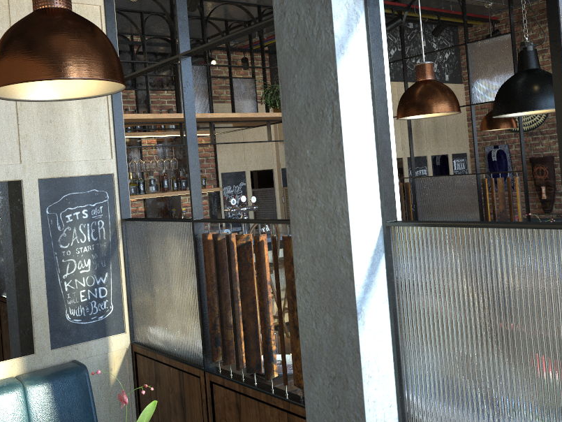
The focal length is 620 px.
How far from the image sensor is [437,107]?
3650mm

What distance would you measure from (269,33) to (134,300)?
5.42 m

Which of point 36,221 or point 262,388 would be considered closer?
point 262,388

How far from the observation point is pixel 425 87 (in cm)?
370

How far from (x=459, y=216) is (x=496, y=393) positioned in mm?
5024

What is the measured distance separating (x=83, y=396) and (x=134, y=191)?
433cm

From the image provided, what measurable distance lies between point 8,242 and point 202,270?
2.86ft

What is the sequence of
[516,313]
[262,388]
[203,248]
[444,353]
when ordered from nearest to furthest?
[516,313] → [444,353] → [262,388] → [203,248]

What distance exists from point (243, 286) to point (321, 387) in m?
0.56

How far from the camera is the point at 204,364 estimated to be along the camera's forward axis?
247cm

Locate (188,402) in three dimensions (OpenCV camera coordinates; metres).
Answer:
(-0.39, 0.80, 2.61)

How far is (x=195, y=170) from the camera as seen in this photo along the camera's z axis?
2.44 metres

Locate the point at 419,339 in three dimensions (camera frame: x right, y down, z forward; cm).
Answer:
(36, 34, 171)

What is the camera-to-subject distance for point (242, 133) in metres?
7.92

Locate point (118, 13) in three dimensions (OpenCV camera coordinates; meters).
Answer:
(-1.63, -1.98, 5.94)

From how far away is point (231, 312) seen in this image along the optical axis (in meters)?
2.37

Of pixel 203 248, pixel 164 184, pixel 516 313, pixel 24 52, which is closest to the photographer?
pixel 24 52

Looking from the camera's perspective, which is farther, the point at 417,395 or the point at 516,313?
the point at 417,395

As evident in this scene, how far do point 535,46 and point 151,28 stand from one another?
13.0 ft

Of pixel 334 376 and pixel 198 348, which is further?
pixel 198 348

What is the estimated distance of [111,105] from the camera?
2.87 metres

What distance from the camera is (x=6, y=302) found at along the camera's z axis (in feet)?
8.35

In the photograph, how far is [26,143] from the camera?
2.59m
